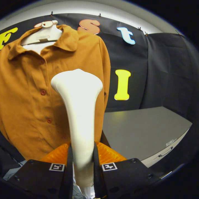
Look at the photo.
Which is farther away in this picture, the brown shirt @ (23,96) or the spot at pixel (61,133)?
Answer:
spot at pixel (61,133)
How far is the white garment steamer @ (78,110) from me, looking through this camera in m?
Answer:
0.121
How far does the spot at pixel (99,123) lie from the point of view of this shot in m?
Answer:
0.278
